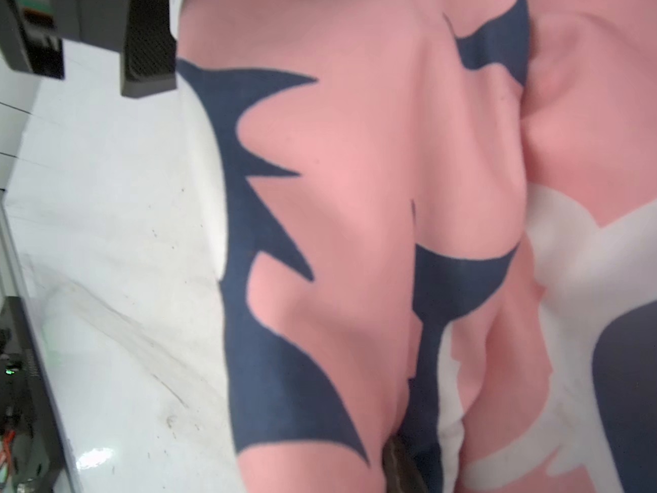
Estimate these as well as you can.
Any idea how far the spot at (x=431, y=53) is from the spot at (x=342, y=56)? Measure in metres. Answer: The distance is about 0.025 meters.
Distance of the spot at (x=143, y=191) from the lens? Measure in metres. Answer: It's 0.255 meters away.
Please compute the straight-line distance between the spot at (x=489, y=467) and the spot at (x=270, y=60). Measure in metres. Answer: Close to 0.123 meters.
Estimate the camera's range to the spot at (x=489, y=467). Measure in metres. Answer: It's about 0.097 meters away.
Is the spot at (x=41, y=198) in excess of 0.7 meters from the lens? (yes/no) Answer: No
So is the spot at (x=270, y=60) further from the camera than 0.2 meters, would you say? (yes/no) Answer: No
